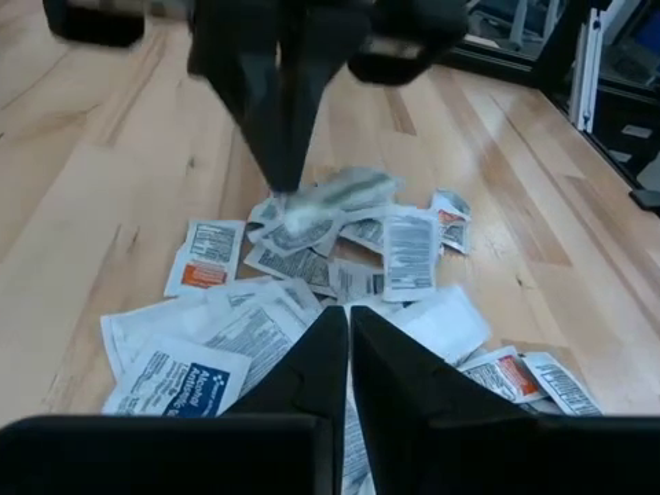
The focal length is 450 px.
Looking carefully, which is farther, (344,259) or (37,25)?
(37,25)

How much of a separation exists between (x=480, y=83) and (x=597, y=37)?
14.4 centimetres

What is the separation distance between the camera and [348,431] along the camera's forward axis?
184mm

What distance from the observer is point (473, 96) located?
0.542 m

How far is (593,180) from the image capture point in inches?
17.80

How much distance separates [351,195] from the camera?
30.0cm

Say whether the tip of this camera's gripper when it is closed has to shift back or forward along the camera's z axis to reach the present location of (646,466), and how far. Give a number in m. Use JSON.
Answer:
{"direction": "back", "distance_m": 0.073}

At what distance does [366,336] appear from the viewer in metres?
0.088

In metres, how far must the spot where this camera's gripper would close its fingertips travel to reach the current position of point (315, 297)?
0.124

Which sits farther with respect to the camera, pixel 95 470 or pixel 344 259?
pixel 344 259

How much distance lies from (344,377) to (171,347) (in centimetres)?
14.1

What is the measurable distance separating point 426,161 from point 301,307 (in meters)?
0.221

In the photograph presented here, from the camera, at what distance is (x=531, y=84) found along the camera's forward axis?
62.2 cm

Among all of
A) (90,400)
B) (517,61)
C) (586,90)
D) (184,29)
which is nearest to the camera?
(90,400)

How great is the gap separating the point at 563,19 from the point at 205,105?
1.581ft

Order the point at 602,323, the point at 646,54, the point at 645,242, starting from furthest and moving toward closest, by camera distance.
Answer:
the point at 646,54 > the point at 645,242 > the point at 602,323

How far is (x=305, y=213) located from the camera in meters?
0.272

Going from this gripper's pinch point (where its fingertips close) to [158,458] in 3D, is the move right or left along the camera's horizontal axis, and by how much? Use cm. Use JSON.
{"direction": "left", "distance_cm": 1.9}

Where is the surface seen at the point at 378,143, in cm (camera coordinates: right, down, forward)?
(4.2, -9.0, 39.1)

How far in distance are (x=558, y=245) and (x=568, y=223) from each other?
0.041 meters

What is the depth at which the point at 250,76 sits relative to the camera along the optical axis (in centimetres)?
18.0

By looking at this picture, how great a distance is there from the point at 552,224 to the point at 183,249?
0.289 meters

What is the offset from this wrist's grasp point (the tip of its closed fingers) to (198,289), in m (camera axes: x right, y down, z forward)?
(-0.071, 0.001, 0.111)

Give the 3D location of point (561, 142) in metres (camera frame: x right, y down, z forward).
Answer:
(0.257, -0.117, 0.506)

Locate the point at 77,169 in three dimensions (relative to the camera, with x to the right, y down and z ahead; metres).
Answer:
(-0.155, -0.048, 0.266)

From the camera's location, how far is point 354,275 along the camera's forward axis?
25.0 centimetres

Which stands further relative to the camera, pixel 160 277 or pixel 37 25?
pixel 37 25
